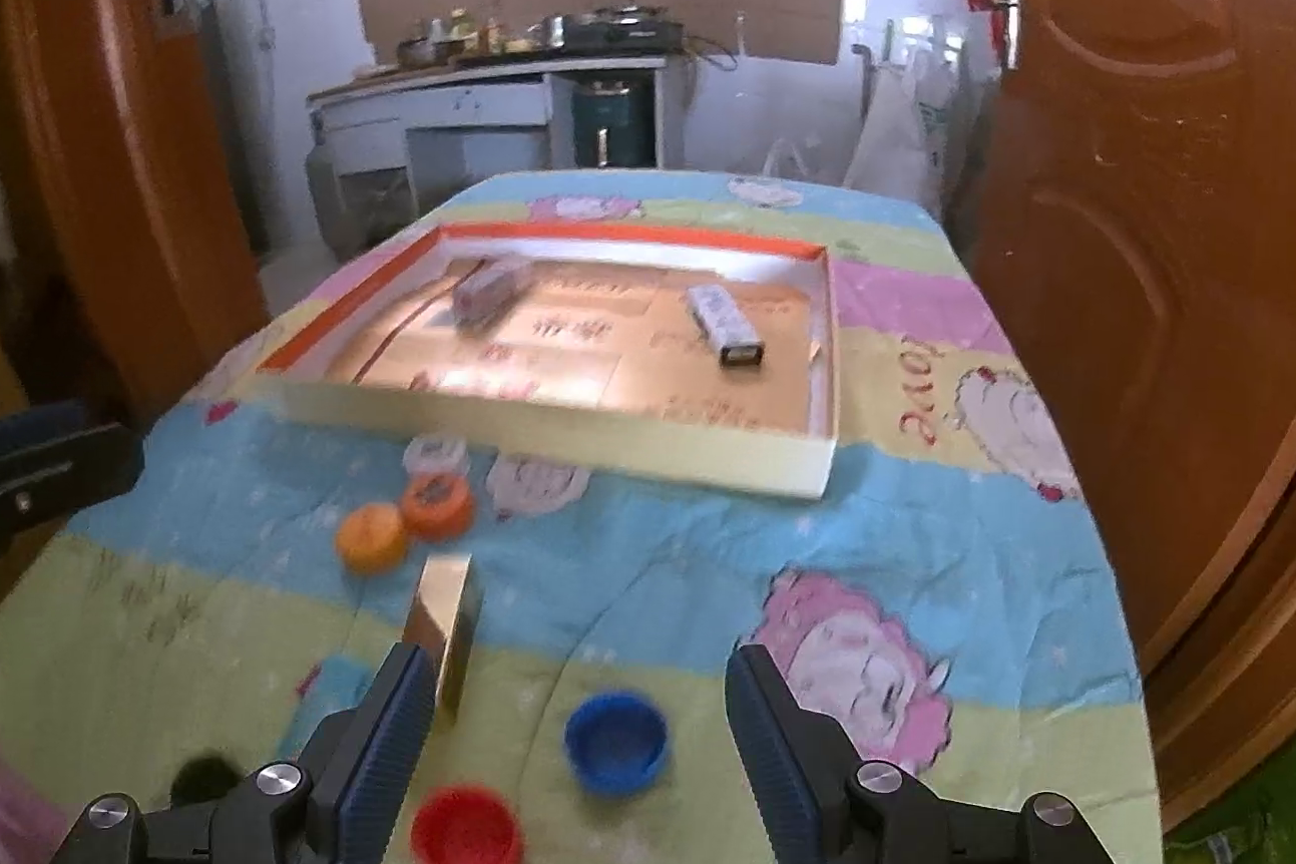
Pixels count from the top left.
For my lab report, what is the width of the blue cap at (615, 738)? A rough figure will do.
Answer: 30 mm
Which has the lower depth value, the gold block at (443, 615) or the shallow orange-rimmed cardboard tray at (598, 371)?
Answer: The gold block
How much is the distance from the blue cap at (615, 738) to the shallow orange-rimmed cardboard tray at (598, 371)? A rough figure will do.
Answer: 204 mm
